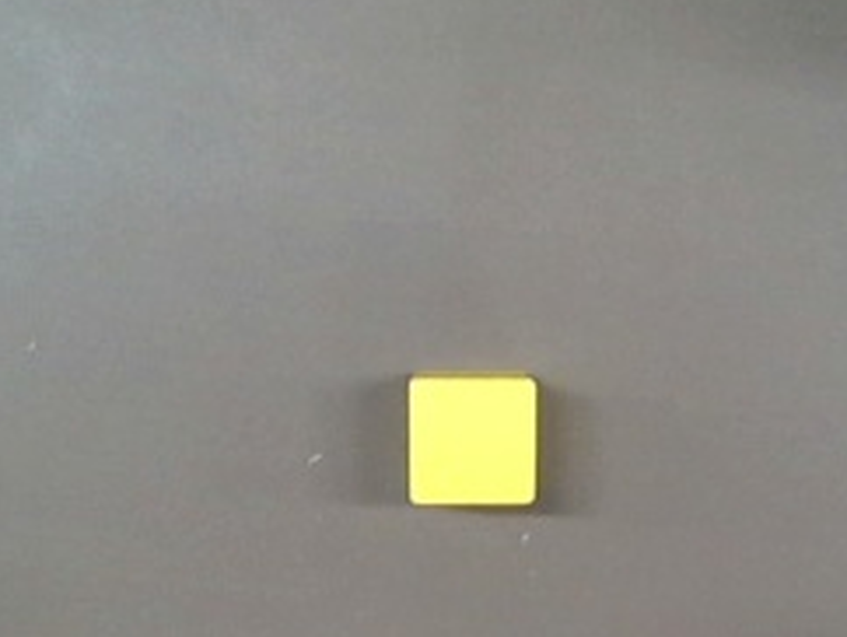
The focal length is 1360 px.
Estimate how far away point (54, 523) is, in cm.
59.2
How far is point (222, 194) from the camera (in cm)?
57.4
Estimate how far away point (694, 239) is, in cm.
57.1
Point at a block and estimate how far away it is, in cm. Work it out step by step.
Pixel: (474, 439)
Endpoints: (407, 441), (544, 441)
Size in pixels = 544 - 407 = 137 px
True size ≈ 5.4 cm
Distance from the camera = focal length × true size / size in pixels = 1360 × 5.4 / 137 = 53.6 cm
